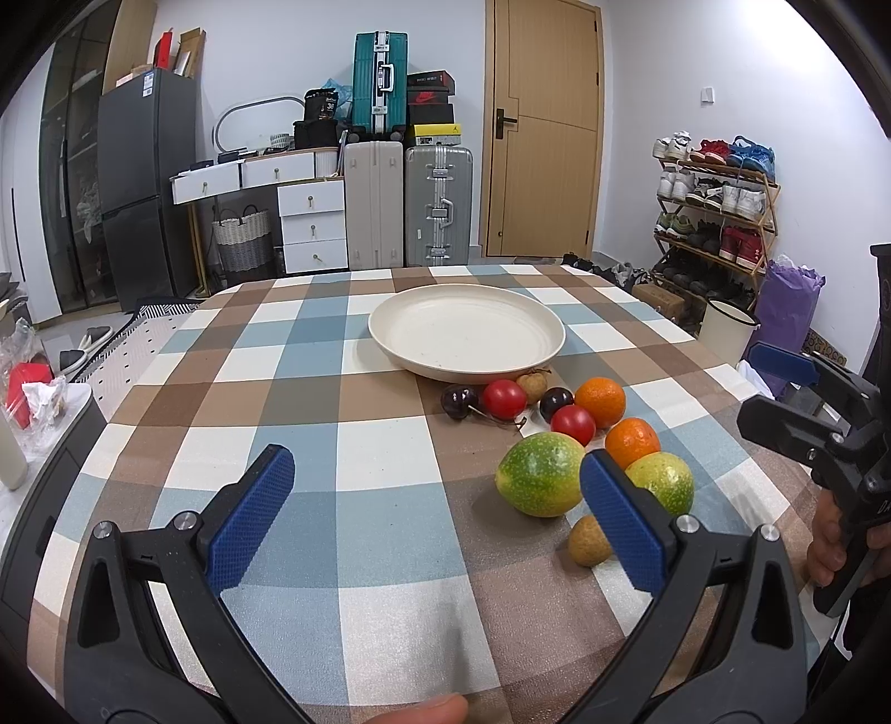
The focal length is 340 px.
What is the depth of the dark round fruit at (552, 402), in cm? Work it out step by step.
Physical size ≈ 2.7 cm
Edges: (540, 413), (568, 389)
Apparent size = √((568 - 540)² + (413 - 389)²) = 37 px
Depth = focal length × physical size / apparent size = 340 × 2.7 / 37 = 24.8 cm
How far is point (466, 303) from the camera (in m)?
0.420
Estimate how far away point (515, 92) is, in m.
1.765
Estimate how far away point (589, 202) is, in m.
2.245
